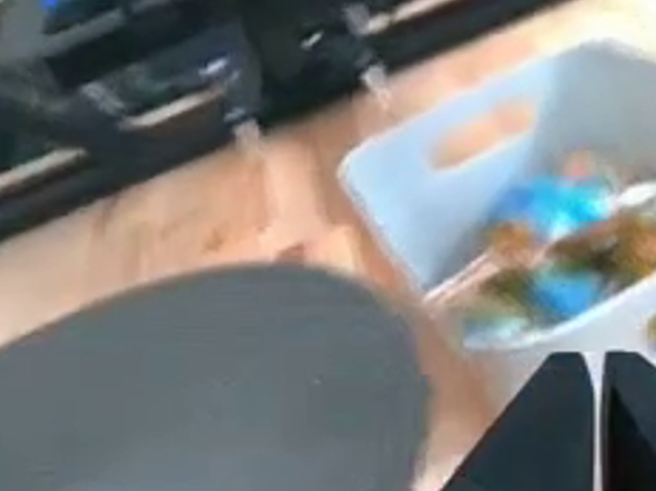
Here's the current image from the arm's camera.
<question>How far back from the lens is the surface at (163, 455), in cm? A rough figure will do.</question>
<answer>Approx. 42 centimeters.</answer>
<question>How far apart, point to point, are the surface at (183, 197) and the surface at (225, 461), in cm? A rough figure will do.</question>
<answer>Approx. 32 centimeters.</answer>
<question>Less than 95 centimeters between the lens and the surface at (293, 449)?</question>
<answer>Yes.</answer>
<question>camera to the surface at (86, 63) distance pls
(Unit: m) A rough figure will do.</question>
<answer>Approx. 1.12 meters.</answer>
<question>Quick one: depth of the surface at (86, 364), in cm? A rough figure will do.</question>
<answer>Approx. 52 centimeters.</answer>
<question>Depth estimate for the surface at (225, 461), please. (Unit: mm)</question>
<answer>Approx. 398 millimeters.</answer>
